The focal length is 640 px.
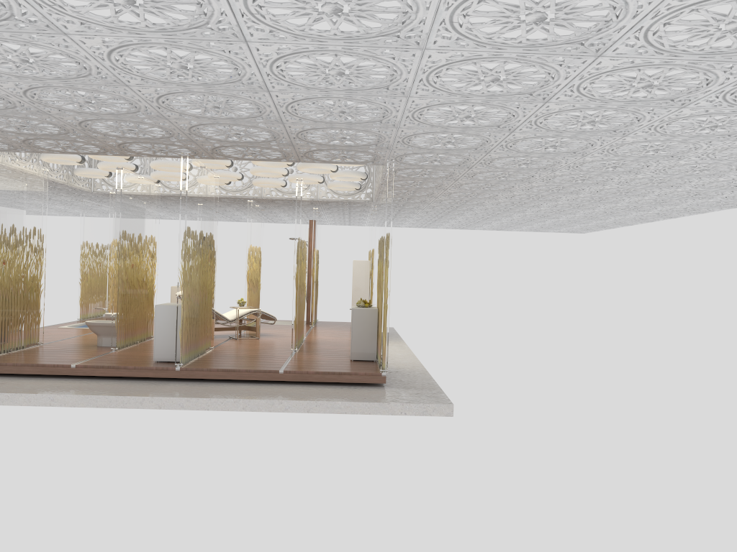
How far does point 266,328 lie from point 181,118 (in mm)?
7029

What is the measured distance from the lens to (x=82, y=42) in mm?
4543

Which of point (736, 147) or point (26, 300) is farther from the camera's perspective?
point (26, 300)

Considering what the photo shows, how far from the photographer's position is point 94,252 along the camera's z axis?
47.0ft

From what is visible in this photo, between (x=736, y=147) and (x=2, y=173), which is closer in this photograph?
(x=736, y=147)

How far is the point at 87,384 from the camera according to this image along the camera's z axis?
736cm

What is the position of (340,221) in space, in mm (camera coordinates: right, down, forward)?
(-864, -1694, 19893)

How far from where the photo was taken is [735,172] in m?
8.96

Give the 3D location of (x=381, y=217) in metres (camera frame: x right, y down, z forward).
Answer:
(0.18, -0.80, 8.71)

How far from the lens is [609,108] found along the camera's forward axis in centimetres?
585

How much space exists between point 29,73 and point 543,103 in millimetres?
4431

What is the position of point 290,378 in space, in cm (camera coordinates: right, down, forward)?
(-94, 124, 772)

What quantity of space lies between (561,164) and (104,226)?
1073 centimetres

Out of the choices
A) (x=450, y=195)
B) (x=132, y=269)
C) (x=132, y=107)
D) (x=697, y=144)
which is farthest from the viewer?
(x=450, y=195)

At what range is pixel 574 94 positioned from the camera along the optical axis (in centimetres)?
543

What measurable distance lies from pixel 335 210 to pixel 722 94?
11576mm

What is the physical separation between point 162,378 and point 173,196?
7.28 meters

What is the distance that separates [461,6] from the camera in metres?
3.73

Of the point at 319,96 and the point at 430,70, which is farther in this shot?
the point at 319,96

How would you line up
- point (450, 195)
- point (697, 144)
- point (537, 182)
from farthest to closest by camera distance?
1. point (450, 195)
2. point (537, 182)
3. point (697, 144)

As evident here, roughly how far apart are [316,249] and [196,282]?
5650mm

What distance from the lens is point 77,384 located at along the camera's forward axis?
7334 millimetres

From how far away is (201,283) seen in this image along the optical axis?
8.61 m
